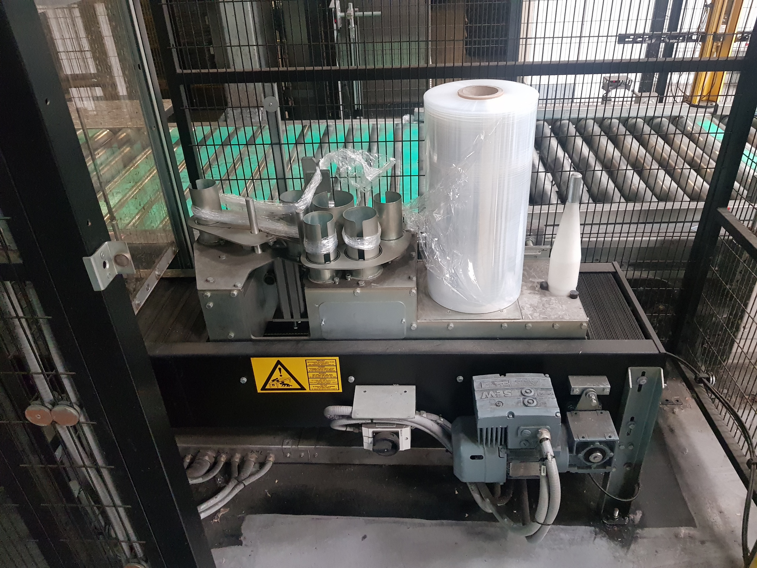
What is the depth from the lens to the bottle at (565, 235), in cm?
139.1
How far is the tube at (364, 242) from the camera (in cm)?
137.5
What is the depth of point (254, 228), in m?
1.48
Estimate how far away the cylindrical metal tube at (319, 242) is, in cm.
136.8
